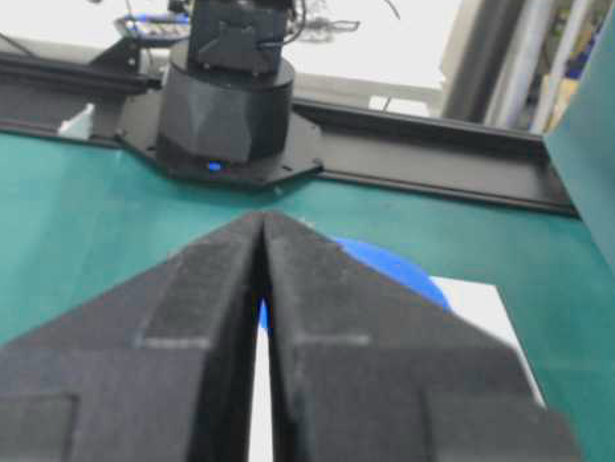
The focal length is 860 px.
**Question:** how much further back is the spot at x=521, y=175 compared to the spot at x=509, y=254
Use a full sentence.
**Answer:** The front-to-back separation from the spot at x=509, y=254 back to the spot at x=521, y=175 is 12.2 centimeters.

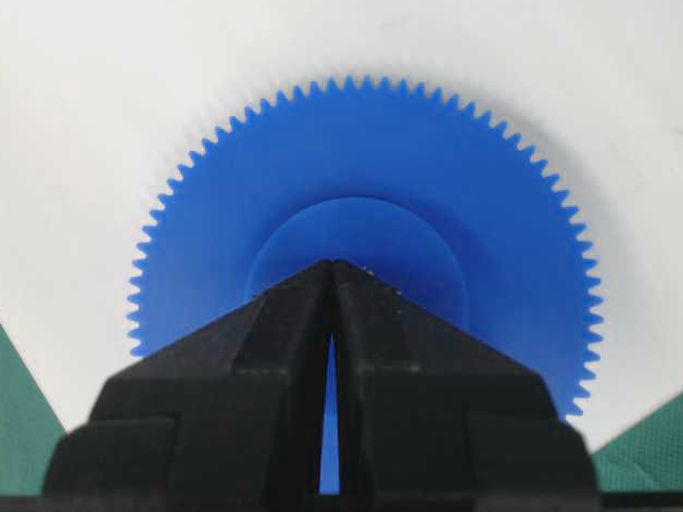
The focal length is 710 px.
**Question:** how much further back is the spot at x=52, y=131 compared to the spot at x=435, y=473
Use a full sentence.
**Answer:** The front-to-back separation from the spot at x=435, y=473 back to the spot at x=52, y=131 is 14.0 centimeters.

